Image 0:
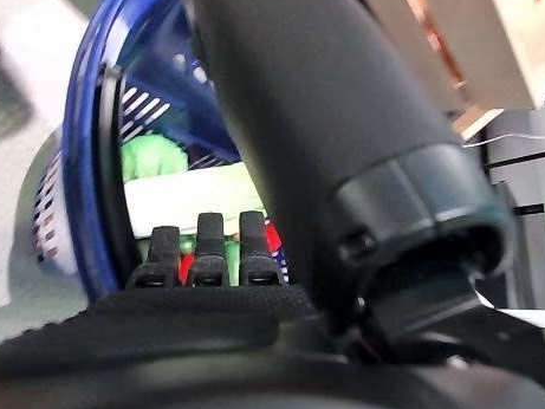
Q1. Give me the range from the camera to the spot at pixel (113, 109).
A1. The depth of the spot at pixel (113, 109) is 190 mm.

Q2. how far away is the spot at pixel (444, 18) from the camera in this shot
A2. The spot at pixel (444, 18) lies at roughly 357 mm from the camera.

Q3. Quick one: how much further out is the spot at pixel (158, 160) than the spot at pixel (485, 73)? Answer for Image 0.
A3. The depth gap between the spot at pixel (485, 73) and the farther spot at pixel (158, 160) is 88 mm.

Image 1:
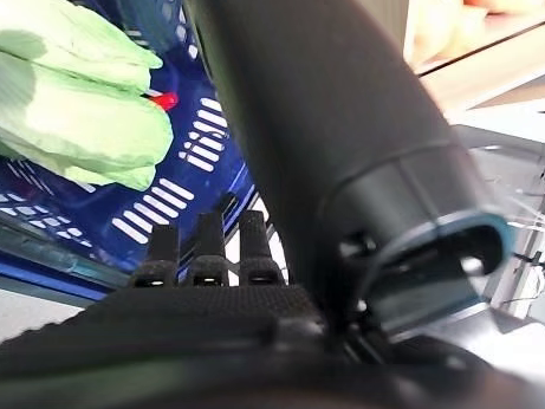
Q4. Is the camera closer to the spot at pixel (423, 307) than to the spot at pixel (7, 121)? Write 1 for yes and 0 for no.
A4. 1

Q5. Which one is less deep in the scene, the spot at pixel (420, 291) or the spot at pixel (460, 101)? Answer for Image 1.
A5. Of the spot at pixel (420, 291) and the spot at pixel (460, 101), the one in front from the camera's view is the spot at pixel (420, 291).

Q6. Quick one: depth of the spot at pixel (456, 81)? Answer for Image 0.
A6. The spot at pixel (456, 81) lies at roughly 412 mm from the camera.

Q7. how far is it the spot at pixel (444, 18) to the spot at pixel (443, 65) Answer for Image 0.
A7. The real-world distance between the spot at pixel (444, 18) and the spot at pixel (443, 65) is approximately 62 mm.

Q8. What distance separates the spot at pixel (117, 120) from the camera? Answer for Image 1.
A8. The estimated depth of the spot at pixel (117, 120) from the camera is 366 mm.

